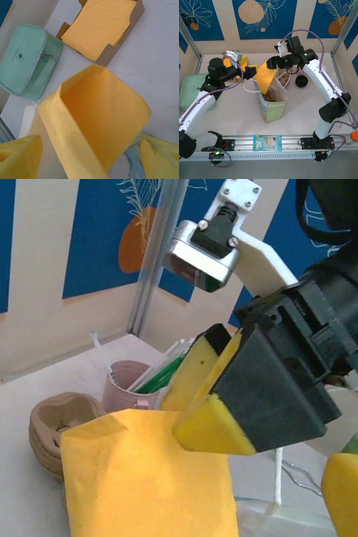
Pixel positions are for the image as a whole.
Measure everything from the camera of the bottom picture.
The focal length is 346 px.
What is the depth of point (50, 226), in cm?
59.1
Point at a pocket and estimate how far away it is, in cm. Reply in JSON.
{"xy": [143, 485], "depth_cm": 18.0}
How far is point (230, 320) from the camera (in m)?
0.812
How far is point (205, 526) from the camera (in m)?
0.190
